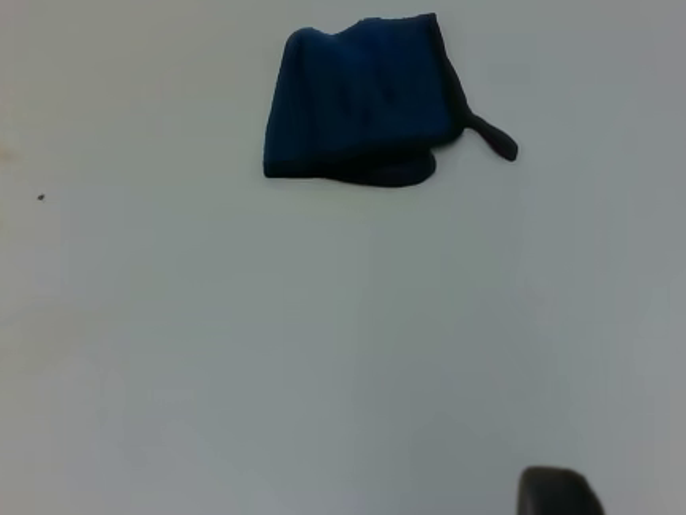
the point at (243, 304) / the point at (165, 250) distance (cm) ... 6.1
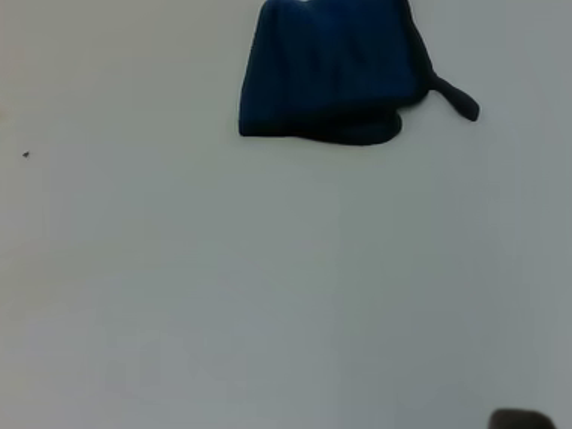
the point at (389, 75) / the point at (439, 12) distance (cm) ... 7.8
